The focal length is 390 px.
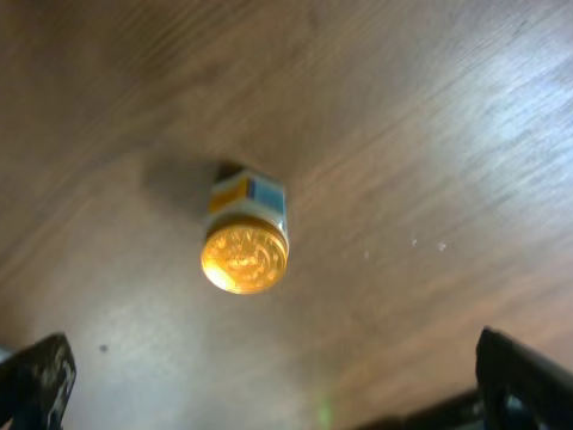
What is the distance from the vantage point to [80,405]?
12.47 inches

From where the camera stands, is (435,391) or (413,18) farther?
(435,391)

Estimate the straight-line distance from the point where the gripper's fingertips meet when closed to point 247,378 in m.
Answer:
0.22

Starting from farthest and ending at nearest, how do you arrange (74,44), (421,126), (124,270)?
1. (124,270)
2. (421,126)
3. (74,44)

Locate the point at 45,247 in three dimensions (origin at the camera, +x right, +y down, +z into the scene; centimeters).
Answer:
(-14.5, 2.0, 22.4)

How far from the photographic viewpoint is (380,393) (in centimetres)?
31.2

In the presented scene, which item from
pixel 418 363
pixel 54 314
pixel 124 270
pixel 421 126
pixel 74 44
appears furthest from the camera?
pixel 418 363

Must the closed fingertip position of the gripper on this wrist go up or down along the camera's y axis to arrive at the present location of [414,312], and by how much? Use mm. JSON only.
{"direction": "down", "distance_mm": 30}

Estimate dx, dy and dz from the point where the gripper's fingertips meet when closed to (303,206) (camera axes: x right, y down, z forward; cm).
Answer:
(1.6, -3.9, 11.9)

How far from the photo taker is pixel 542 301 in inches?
10.14

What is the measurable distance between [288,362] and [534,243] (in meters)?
0.18

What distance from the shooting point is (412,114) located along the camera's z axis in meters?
0.19

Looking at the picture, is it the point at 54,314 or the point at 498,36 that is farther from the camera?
the point at 54,314

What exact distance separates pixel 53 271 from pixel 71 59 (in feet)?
0.45

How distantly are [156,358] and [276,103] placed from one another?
0.21 m

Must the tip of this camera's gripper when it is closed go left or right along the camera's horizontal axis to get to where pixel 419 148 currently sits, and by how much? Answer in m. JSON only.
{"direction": "right", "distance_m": 0.072}

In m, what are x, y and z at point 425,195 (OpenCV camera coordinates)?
(0.074, -0.011, 0.212)

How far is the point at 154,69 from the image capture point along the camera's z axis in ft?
0.56

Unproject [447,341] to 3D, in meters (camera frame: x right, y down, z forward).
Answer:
(0.112, 0.088, 0.277)

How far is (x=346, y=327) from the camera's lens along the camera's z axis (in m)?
0.27

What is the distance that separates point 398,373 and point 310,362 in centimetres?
6.7

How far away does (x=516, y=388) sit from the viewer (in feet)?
0.27

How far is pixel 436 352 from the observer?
0.28m

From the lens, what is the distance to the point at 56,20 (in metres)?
0.16

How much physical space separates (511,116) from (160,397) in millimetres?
312

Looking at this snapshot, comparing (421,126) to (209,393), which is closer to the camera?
(421,126)

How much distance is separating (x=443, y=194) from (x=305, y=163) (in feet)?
0.25
